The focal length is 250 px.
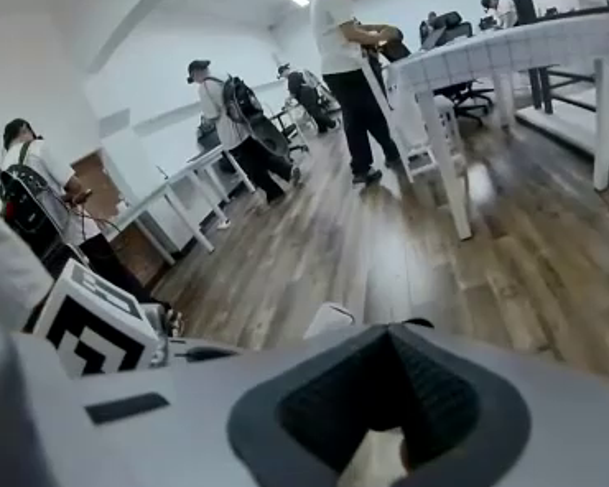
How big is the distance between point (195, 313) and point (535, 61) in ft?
7.215

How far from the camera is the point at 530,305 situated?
1.840ft

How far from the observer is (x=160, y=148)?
9.453 feet

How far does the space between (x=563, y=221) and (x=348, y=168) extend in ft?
6.236

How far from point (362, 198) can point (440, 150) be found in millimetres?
1002

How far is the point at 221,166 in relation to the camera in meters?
3.662

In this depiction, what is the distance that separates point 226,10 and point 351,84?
441.6 cm

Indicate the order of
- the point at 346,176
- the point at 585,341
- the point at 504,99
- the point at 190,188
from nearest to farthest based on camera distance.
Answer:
the point at 585,341 → the point at 504,99 → the point at 346,176 → the point at 190,188

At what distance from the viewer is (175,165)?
3.056 m

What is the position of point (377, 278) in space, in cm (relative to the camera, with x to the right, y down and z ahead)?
(31.1, 16.2, 106.6)

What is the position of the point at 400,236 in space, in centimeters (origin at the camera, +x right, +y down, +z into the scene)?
(47.1, -2.8, 117.9)

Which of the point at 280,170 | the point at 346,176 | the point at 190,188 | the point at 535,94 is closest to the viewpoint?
the point at 535,94

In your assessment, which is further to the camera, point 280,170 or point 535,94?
point 280,170

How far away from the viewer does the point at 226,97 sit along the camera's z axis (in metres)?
2.164

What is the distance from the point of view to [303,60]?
17.493ft

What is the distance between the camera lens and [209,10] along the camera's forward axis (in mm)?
3433

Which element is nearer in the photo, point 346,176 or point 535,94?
point 535,94

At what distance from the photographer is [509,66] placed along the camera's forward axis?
0.437m

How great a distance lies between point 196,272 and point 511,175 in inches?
98.07

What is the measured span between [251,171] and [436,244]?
2.074 metres

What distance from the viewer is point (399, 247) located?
1126mm

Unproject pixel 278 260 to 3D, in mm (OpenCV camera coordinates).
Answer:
(-164, 111, 1668)
